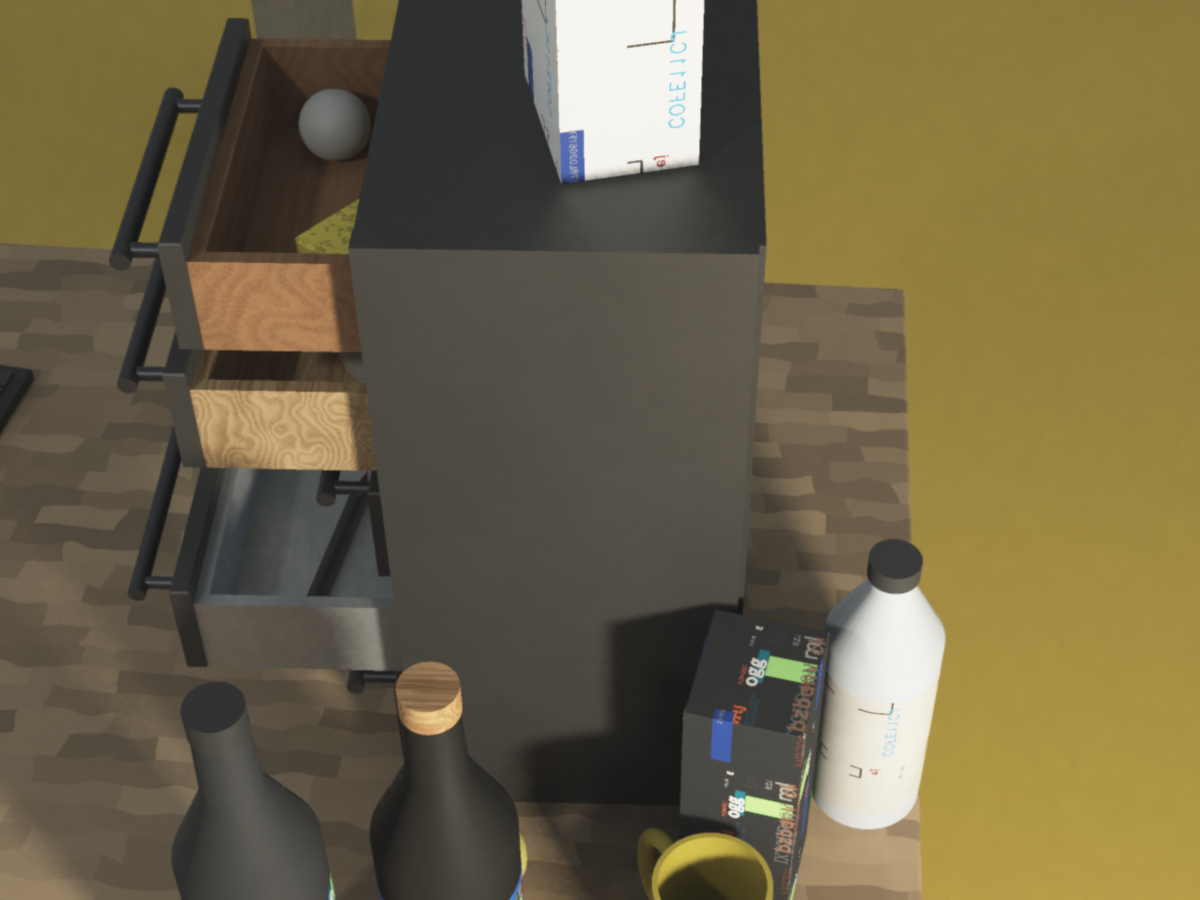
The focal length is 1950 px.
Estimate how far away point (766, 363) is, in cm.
151.1
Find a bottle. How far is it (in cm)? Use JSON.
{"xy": [878, 692], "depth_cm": 111.4}
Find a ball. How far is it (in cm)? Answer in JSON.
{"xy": [334, 124], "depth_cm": 107.1}
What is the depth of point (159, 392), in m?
1.495
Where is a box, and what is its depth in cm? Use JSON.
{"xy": [754, 738], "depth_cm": 102.7}
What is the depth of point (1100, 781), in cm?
213.2
